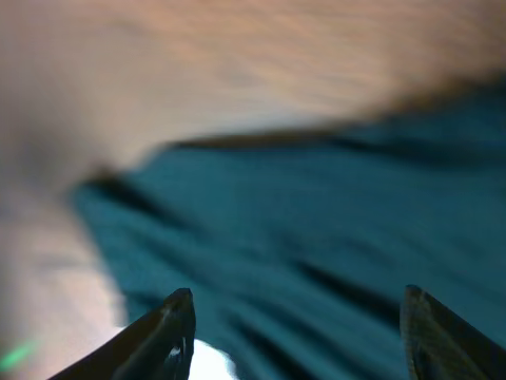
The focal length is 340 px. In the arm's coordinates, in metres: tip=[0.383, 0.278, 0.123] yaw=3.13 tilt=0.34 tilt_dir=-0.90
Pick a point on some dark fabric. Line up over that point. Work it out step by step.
Dark fabric: pixel (465, 200)
Going straight down, the gripper lands at: (341, 210)
Error right in the picture ≈ 0.073 m
Error up in the picture ≈ 0.010 m
Picture right, in the arm's axes = (cos(yaw), sin(yaw)) = (cos(3.13), sin(3.13)) = (-1.000, 0.012)
Picture up, in the arm's axes = (-sin(yaw), cos(yaw)) = (-0.012, -1.000)
Move = error right · picture right + error up · picture up = 0.073 · (-1.000, 0.012) + 0.010 · (-0.012, -1.000) = (-0.073, -0.009) m
New position = tip + move = (0.383, 0.278) + (-0.073, -0.009) = (0.310, 0.269) m
Length of the move = √((-0.073)² + (-0.009)²) = 0.074 m
Lined up before moving (within 0.02 m)? 0.074 ≥ 0.02, so no
